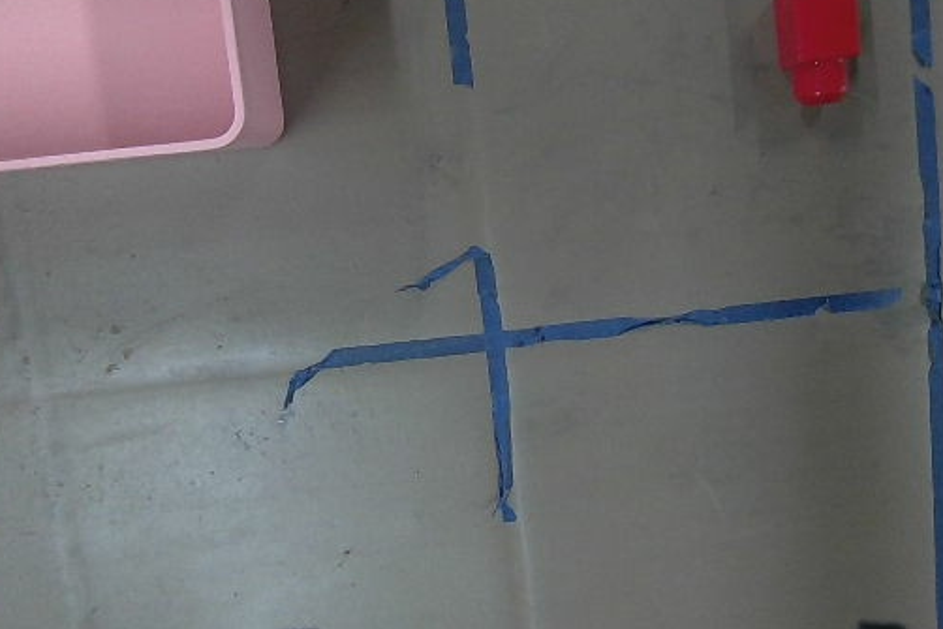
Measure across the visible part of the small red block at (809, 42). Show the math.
Physical size: about 3.9 cm
Edges: (777, 46), (860, 38)
Apparent size = sqrt((860 - 777)^2 + (46 - 38)^2) = 83 px
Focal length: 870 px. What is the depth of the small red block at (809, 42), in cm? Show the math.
Depth = focal length * physical size / apparent size = 870 * 3.9 / 83 = 40.9 cm
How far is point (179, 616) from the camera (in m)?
0.491
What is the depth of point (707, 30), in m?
0.449
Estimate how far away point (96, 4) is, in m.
0.443
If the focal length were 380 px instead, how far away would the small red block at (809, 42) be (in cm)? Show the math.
Depth = focal length * physical size / apparent size = 380 * 3.9 / 83 = 17.9 cm
